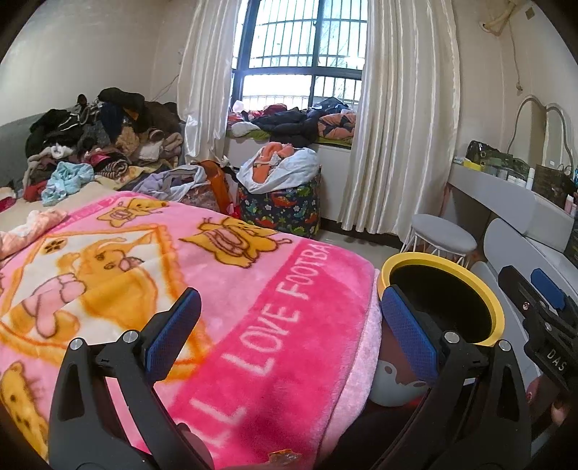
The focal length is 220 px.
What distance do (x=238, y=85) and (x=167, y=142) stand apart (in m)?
1.295

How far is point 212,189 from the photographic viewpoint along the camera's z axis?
1.542 metres

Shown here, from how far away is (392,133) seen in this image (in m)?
1.176

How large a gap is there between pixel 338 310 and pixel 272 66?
265.3 cm

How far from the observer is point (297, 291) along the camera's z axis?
0.331 meters

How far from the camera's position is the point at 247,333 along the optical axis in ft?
0.802

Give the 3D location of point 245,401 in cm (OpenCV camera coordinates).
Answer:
(-4.1, 16.2, 16.2)

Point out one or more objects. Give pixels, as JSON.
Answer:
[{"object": "pink cartoon blanket", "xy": [202, 289]}]

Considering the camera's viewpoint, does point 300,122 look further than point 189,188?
Yes

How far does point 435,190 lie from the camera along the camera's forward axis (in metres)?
1.194

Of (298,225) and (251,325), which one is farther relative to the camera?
(298,225)

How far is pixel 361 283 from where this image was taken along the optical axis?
36.7cm

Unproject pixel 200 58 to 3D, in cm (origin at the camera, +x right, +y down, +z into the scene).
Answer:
(-75.7, -146.7, 137.2)

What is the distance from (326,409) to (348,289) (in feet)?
0.689

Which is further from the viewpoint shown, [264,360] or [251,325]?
[251,325]

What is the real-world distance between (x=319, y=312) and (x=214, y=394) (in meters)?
0.181

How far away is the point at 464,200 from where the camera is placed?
1.156 m

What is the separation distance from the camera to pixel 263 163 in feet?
4.087
